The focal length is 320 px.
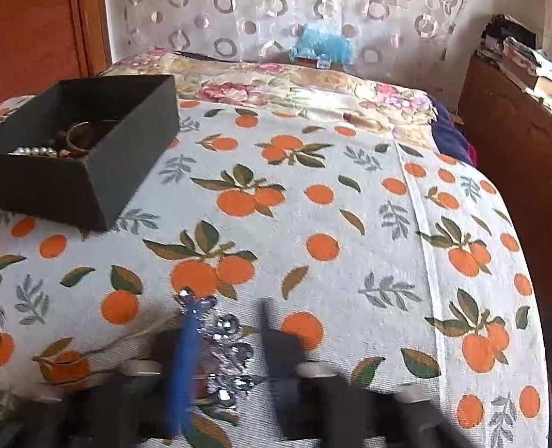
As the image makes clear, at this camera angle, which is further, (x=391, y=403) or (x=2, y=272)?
(x=2, y=272)

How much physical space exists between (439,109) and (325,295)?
1308 mm

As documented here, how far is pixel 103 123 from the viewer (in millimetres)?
246

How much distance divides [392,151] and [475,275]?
0.452 feet

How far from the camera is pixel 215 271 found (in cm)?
16.9

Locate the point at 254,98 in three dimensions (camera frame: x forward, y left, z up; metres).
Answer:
(1.034, 0.063, 0.432)

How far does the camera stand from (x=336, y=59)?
171.7 cm

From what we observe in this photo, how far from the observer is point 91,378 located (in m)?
0.116

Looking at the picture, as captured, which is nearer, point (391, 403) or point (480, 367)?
point (391, 403)

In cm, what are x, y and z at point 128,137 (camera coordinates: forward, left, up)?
(17.8, 9.0, 5.5)

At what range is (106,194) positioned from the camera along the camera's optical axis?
6.52 inches

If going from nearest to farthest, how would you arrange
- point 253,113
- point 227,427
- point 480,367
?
point 227,427 → point 480,367 → point 253,113

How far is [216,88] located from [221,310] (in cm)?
109.8

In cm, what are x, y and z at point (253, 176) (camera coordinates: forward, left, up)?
(23.0, 1.6, 3.5)

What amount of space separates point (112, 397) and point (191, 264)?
0.368ft

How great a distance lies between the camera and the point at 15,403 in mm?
94

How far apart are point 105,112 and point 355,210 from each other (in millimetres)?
227

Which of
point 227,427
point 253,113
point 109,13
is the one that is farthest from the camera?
point 109,13

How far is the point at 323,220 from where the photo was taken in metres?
0.205

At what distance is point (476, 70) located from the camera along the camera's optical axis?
5.016 feet

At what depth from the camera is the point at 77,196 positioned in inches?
6.15

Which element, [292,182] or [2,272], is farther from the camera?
[292,182]

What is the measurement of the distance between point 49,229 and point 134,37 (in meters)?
2.277
